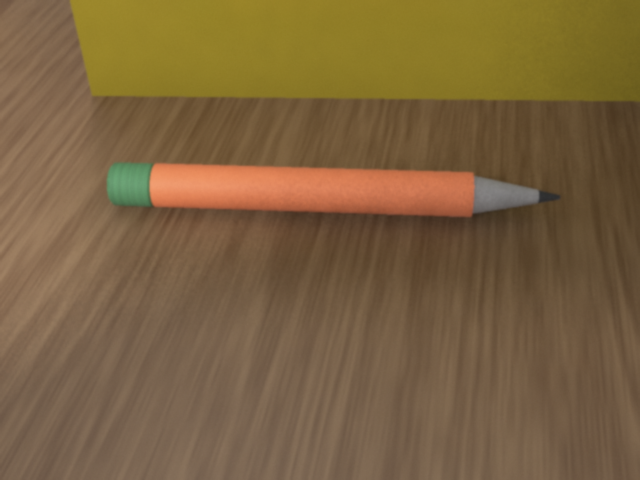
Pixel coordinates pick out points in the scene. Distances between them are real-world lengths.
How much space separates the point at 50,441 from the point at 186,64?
0.16 m

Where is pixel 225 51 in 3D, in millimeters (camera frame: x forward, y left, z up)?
(314, 36, 72)

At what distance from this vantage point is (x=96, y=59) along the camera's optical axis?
1.049 ft

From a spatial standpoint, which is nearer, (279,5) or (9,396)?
(9,396)

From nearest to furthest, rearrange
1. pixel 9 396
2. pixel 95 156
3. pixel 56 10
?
pixel 9 396 → pixel 95 156 → pixel 56 10

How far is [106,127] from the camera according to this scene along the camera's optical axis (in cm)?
31.3

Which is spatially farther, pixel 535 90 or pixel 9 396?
pixel 535 90

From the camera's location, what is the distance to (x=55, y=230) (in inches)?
10.53

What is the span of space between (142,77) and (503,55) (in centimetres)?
13.9

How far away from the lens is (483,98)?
12.66 inches

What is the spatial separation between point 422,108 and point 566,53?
56 millimetres

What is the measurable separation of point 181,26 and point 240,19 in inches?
0.89

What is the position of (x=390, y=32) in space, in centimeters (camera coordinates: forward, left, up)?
(30.6, -2.6, 7.7)

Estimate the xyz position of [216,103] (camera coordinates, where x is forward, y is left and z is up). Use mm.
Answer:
(324, 41, 54)

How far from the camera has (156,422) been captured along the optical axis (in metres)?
0.21

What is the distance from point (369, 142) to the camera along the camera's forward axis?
0.30 meters

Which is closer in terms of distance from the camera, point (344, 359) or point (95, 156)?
point (344, 359)

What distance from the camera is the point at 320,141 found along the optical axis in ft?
0.99

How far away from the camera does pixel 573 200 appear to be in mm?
273

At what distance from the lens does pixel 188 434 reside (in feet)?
0.68

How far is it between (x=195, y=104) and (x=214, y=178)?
7.0 centimetres

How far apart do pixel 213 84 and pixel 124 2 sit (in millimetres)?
45

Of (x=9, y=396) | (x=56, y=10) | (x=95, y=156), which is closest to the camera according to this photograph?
(x=9, y=396)
